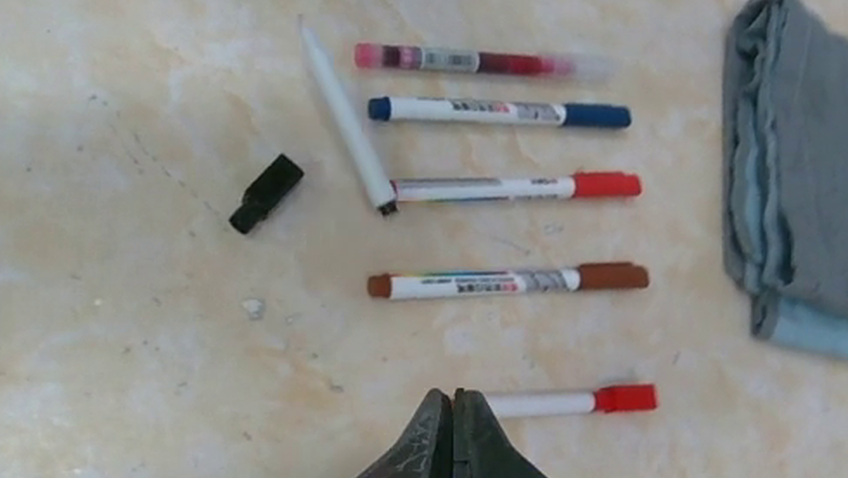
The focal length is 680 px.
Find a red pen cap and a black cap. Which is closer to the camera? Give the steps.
Red pen cap: at (594, 184), depth ~ 33.3 cm
Black cap: at (282, 175), depth ~ 26.3 cm
Depths: 26.3 < 33.3
Closer to the camera: black cap
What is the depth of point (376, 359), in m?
0.274
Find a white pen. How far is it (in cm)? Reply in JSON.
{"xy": [371, 170], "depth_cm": 28.0}
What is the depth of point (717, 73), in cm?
41.0
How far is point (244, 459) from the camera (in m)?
0.243
